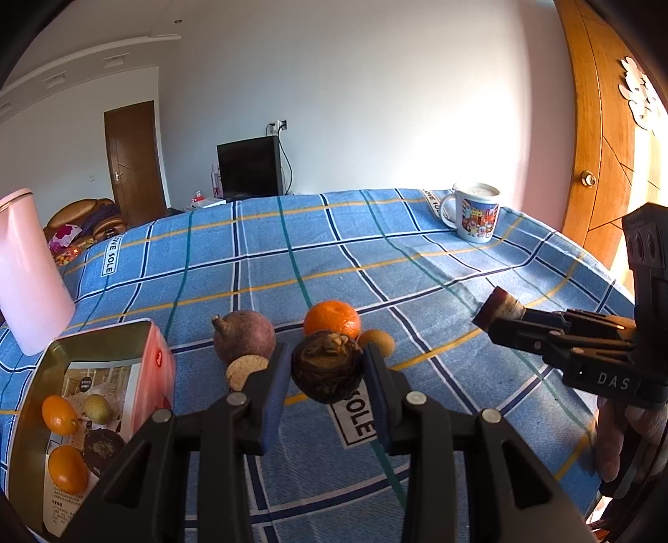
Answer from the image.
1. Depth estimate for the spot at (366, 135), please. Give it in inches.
About 46.4in.
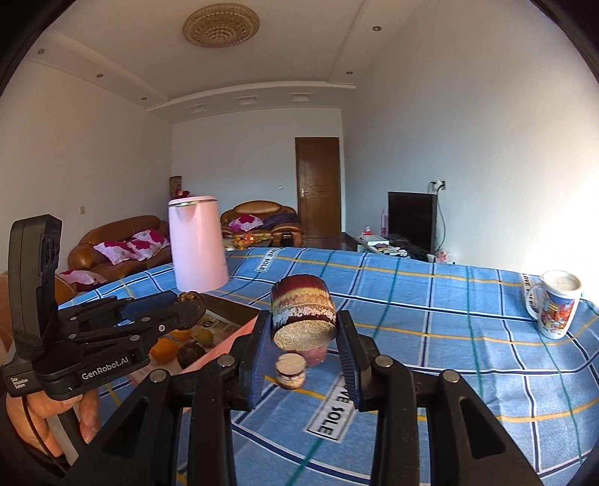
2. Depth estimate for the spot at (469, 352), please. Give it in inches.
About 9.3in.
